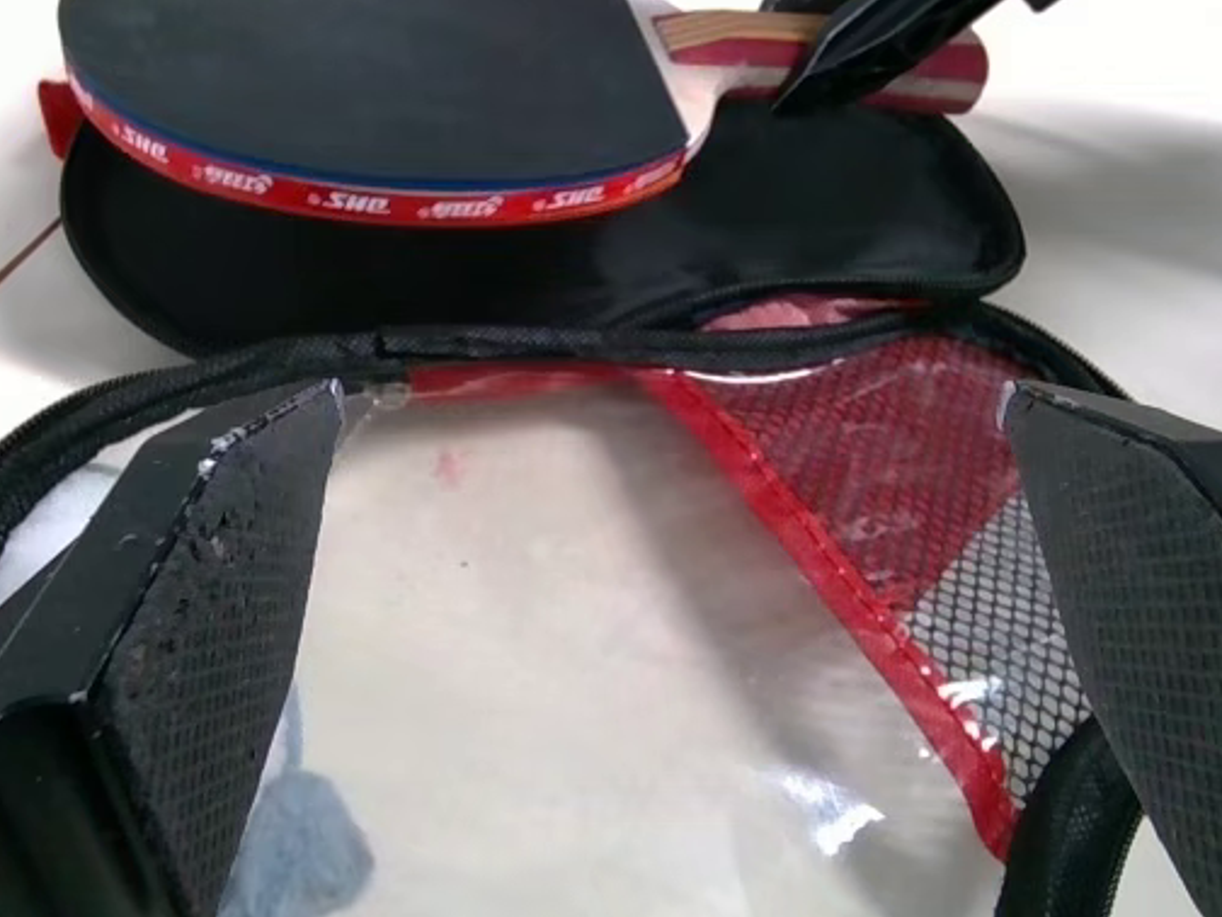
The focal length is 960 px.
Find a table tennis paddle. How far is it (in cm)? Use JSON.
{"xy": [377, 64], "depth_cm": 21.3}
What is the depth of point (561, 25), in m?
0.241
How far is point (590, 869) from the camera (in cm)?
17.0
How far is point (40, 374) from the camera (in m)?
0.222
